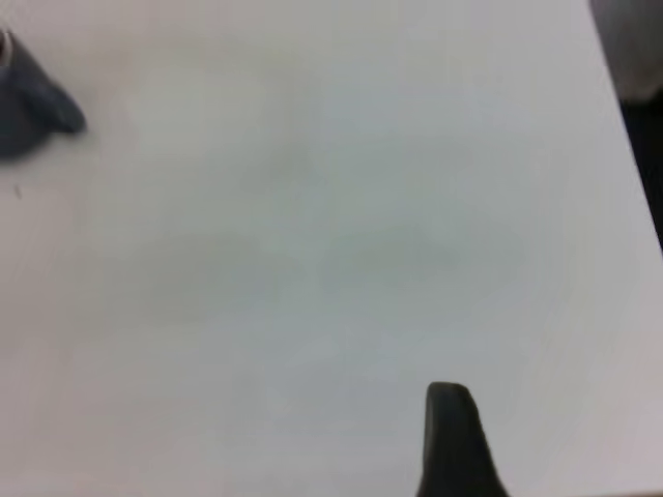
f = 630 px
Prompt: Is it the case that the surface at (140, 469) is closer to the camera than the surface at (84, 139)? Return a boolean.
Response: true

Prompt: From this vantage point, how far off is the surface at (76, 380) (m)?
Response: 0.463m

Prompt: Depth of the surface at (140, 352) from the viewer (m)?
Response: 0.471m

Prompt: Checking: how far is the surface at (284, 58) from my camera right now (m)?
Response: 0.581m

